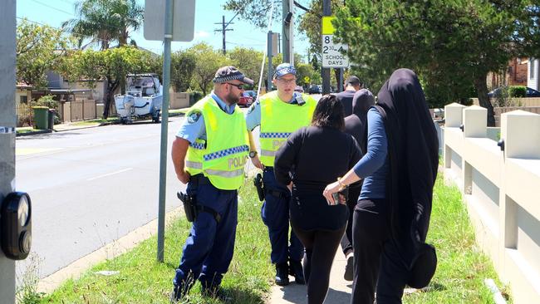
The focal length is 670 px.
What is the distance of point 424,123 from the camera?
3.92 metres

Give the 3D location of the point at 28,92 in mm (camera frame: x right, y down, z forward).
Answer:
(-13625, -3354, 37594)

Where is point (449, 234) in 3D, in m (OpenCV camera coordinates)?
(1.91, 0.88, 7.05)

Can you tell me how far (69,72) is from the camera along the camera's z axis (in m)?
40.3

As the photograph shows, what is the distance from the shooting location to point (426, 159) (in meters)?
3.91

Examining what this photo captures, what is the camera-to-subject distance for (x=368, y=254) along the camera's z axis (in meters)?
4.28

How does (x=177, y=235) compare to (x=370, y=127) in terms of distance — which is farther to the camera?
(x=177, y=235)

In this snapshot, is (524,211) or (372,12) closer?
(524,211)

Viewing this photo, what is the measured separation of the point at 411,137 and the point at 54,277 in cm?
426

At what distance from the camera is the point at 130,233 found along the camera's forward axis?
875 cm

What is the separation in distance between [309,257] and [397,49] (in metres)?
12.6

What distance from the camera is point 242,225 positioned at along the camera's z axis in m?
8.20

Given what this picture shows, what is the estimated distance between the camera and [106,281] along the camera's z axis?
5.81 m

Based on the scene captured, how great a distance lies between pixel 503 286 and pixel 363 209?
6.04 feet

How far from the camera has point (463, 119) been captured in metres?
8.19

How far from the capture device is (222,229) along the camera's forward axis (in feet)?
17.5

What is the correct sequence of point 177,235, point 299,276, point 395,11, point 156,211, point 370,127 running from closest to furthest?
point 370,127 → point 299,276 → point 177,235 → point 156,211 → point 395,11

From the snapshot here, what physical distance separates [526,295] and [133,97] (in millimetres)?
36504

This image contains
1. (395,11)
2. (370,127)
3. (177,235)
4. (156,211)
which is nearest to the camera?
(370,127)

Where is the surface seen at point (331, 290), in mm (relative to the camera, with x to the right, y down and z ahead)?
(553, 1236, 5949)

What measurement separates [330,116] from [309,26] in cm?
3281

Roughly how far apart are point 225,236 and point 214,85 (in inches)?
47.7

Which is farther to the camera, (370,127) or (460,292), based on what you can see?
(460,292)
